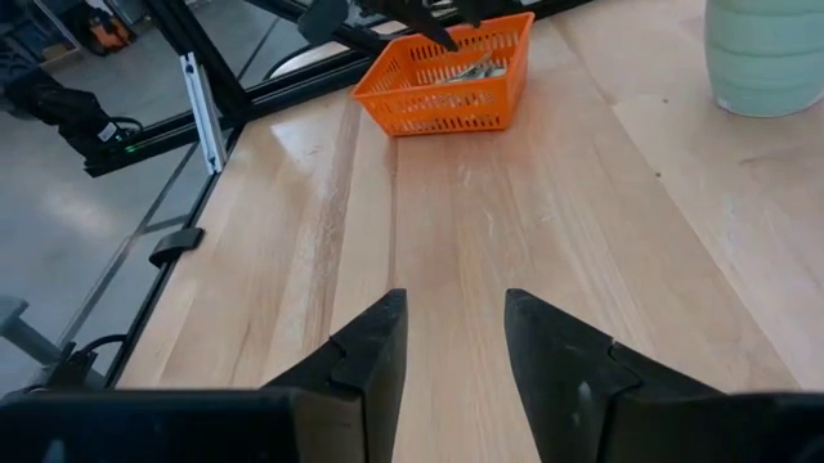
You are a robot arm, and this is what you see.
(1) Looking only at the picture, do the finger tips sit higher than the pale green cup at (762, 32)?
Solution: no
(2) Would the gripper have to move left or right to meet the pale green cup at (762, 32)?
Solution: right
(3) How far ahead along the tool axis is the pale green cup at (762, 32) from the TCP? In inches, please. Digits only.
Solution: 6.5
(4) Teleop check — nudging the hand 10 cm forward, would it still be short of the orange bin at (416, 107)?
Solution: yes
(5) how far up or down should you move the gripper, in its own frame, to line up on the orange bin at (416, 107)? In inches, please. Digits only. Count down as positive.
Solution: -1.2
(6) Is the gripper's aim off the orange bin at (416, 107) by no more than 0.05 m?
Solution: yes
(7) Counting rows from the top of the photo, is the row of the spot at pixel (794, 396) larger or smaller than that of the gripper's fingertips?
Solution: larger
